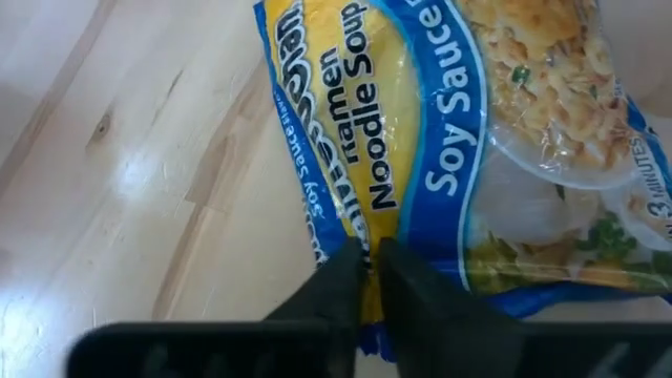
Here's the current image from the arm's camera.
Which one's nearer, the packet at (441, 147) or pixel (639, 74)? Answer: packet at (441, 147)
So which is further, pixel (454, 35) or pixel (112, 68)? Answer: pixel (112, 68)
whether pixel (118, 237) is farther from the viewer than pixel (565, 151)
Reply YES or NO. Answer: YES
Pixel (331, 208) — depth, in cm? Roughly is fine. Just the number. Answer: 11
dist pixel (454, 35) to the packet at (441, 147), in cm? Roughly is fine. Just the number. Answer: 3
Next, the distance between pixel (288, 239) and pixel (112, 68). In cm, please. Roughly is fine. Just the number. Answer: 13
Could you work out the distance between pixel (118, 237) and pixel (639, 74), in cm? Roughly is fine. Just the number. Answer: 21
